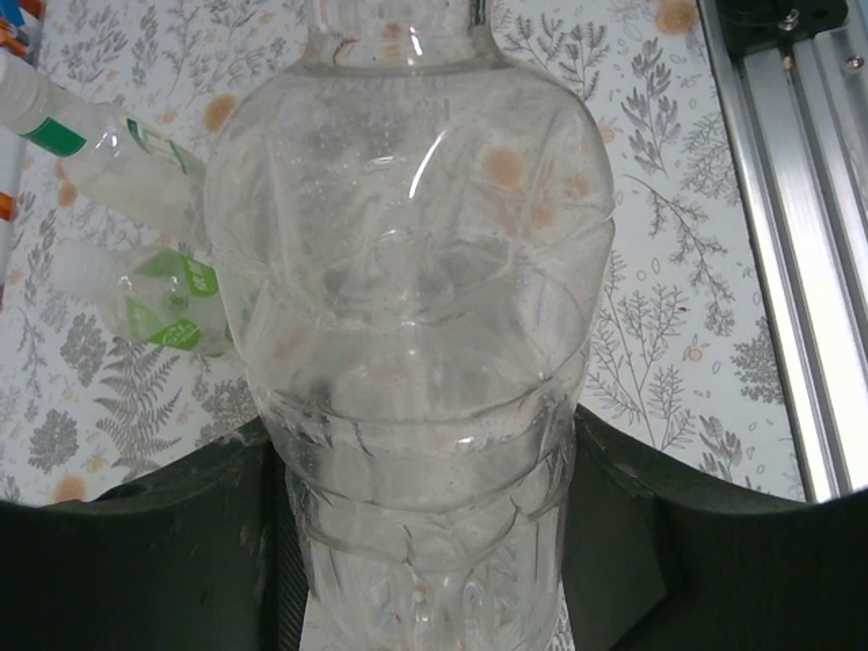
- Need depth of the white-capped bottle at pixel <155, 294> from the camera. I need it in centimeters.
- 34.6 centimetres
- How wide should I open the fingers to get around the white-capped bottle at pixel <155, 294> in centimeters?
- 6.6 centimetres
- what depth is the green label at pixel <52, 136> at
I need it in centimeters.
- 33.3 centimetres
